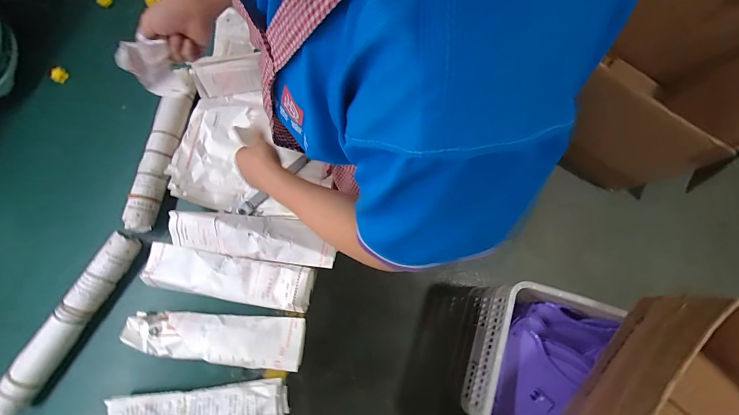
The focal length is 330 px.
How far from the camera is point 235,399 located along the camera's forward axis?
52.0 centimetres

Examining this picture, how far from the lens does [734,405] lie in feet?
2.75

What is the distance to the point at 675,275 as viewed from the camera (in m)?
1.37

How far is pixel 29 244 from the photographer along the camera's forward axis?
69.6cm

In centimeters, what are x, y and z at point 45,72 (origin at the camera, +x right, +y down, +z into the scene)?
(-66.4, -27.8, 68.5)

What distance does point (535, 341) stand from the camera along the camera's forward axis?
0.95 metres

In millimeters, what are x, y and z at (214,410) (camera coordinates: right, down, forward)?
(-239, 313, 516)

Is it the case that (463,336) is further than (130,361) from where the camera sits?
Yes

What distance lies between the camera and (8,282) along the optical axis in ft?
2.28

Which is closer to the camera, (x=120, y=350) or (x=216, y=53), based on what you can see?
(x=120, y=350)

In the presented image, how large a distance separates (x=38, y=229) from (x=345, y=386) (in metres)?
0.96

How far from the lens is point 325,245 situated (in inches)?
22.76

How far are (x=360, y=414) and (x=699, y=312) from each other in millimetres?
973

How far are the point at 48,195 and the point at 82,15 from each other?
388mm

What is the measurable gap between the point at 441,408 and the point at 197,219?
3.360 feet

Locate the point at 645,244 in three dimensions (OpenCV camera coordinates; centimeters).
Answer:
(117.9, 15.8, 142.9)

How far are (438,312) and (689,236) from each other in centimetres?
112.7

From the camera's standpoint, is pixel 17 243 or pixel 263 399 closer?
pixel 263 399

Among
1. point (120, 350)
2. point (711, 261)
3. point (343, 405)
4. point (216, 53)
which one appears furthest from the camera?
point (711, 261)

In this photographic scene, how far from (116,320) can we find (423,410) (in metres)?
0.97

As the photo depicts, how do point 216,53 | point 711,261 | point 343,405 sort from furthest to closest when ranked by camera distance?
point 711,261
point 343,405
point 216,53

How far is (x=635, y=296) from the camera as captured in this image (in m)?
1.36

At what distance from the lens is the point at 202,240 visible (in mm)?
576
